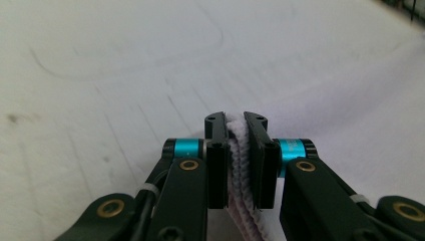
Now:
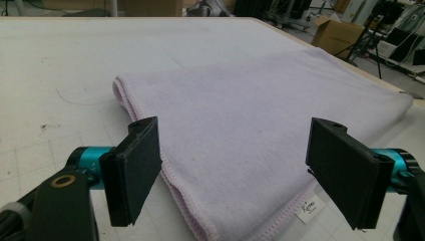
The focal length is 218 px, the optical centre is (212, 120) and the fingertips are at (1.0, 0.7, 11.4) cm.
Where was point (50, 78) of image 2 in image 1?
[22, 29]
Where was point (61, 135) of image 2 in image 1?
[41, 133]
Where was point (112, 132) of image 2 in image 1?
[119, 128]
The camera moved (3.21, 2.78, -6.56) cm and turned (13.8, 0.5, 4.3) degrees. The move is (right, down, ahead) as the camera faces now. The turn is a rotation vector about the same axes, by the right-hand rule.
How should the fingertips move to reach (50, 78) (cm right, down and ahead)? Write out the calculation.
Match in image 1: (22, 29)
Lens distortion: small
Without the rotation = (22, 29) rotated by (-13.8, -0.5, -4.3) degrees = (26, 99)
Disparity in x = 26 - 50 = -24 px
Pixels from centre = 26 - 212 = -186 px
Depth = (focal length * move right - pixels from centre * move ahead) / disparity = (218 * 3.21 - (-186) * (-6.56)) / (-24) = (699.78 - 1220.16) / (-24) = -520.38 / (-24) = 21.7 cm
Right of the camera: about -16.3 cm
Down from the camera: about -4.2 cm
From the fingertips = (right, down, depth) - fingertips = (-16.3, -4.2, 21.7) - (1.0, 0.7, 11.4) = (-17.3, -4.9, 10.3) cm
Between the fingers? no
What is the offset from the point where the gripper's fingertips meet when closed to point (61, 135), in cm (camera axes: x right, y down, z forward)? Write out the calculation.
Match in image 1: (41, 133)
Lens distortion: small
Without the rotation = (41, 133) rotated by (-13.8, -0.5, -4.3) degrees = (32, 202)
Disparity in y = 202 - 135 = 67 px
Pixels from centre = 202 - 120 = 82 px
Depth = (focal length * move down - pixels from centre * move ahead) / disparity = (218 * 2.78 - 82 * (-6.56)) / 67 = (606.04 - (-537.92)) / 67 = 1143.96 / 67 = 17.1 cm
Right of the camera = (x - centre x) * depth / focal length = (61 - 212) * 17.1 / 218 = -11.8 cm
Down from the camera = (y - centre y) * depth / focal length = (135 - 120) * 17.1 / 218 = 1.2 cm
From the fingertips = (right, down, depth) - fingertips = (-11.8, 1.2, 17.1) - (1.0, 0.7, 11.4) = (-12.8, 0.5, 5.7) cm
Between the fingers? no
